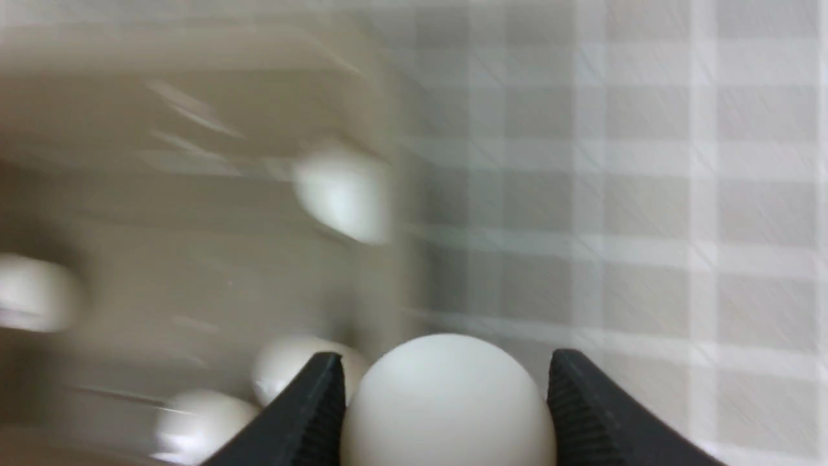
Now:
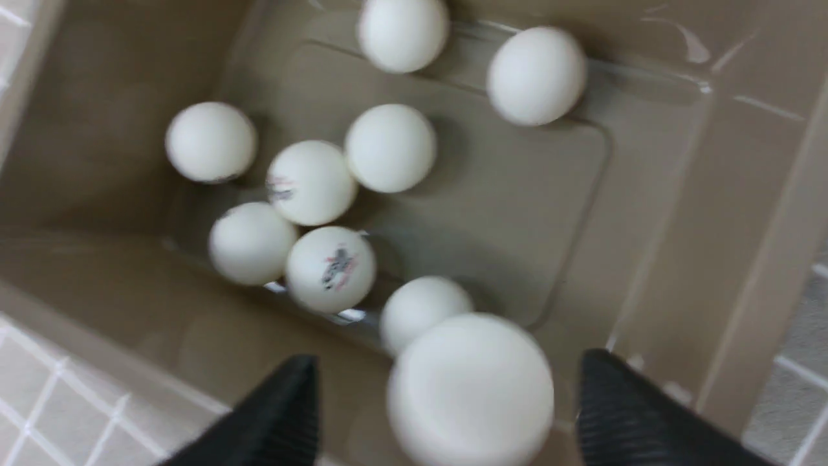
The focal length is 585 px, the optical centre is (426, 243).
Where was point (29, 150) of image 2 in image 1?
out of view
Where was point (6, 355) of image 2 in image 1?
out of view
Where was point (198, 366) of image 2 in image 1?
out of view
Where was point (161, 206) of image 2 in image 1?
out of view
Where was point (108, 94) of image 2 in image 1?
out of view
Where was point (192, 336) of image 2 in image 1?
out of view
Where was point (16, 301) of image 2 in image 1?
out of view
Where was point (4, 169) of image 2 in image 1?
out of view
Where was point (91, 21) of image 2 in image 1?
out of view
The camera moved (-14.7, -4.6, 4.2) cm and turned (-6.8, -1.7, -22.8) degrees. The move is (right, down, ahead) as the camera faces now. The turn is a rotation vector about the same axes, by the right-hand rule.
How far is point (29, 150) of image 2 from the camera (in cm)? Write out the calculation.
In image 1: out of view, so can't triangulate
Depth ≈ 24.2 cm
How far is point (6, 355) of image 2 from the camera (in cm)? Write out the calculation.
In image 1: out of view, so can't triangulate
Depth ≈ 36.7 cm
